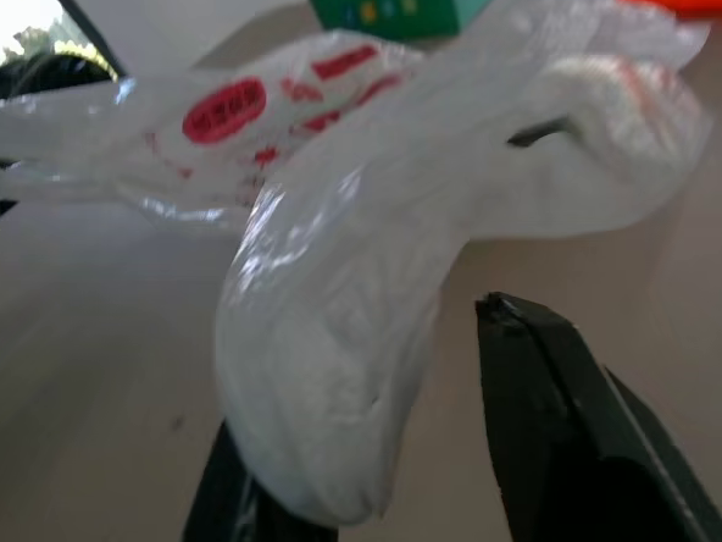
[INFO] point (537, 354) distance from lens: 6.9 centimetres.
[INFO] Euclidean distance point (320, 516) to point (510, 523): 3.9 centimetres.
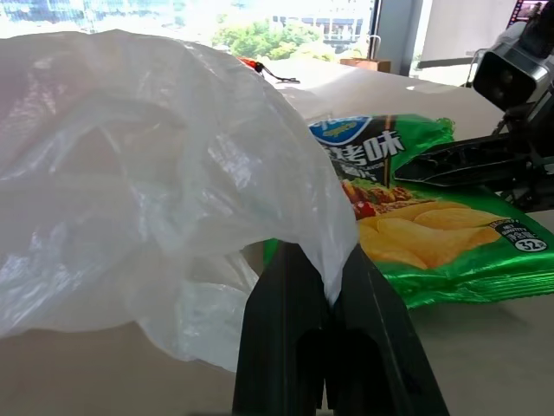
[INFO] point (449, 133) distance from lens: 22.8 centimetres.
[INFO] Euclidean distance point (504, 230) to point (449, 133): 9.0 centimetres.
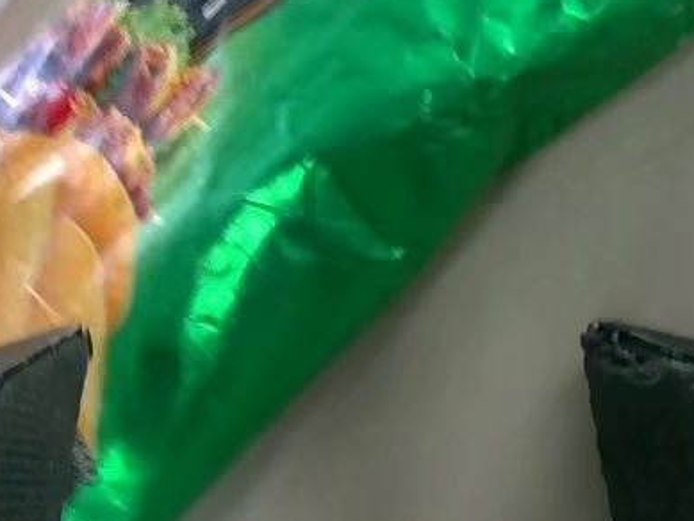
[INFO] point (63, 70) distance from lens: 16.4 centimetres.
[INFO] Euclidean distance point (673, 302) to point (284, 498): 6.4 centimetres.
